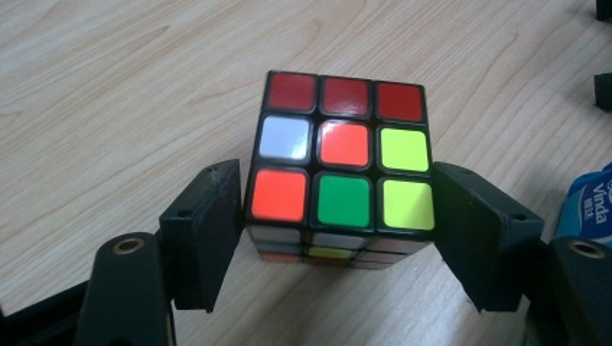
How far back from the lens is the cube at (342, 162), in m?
Roughly 0.090 metres.
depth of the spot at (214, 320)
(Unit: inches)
Roughly 5.0 inches.
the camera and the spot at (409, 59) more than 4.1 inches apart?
Yes.
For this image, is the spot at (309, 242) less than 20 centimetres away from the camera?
Yes.
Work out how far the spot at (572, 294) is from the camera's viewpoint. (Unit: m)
Roughly 0.053 metres.
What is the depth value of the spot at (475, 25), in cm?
Roughly 20.6 centimetres.
